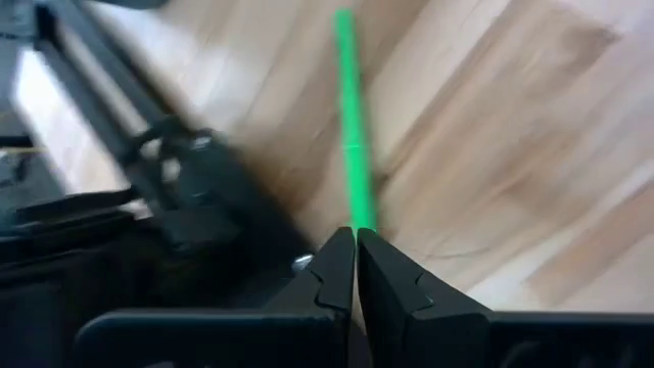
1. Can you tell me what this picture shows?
A bright green stick-like object lies on a wood-patterned surface, with dark gripper fingers at the bottom and black equipment on the left.
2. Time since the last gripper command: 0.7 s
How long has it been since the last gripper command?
It has been 0.7 seconds since the last gripper command.
3. The point at (351,133): nearer than 20 cm to the end effector's fingertips? Reply YES or NO.
YES.
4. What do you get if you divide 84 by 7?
84 divided by 7 is 12.
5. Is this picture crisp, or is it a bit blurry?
It's rather blurry.
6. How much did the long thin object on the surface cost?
Can't tell from the photo.
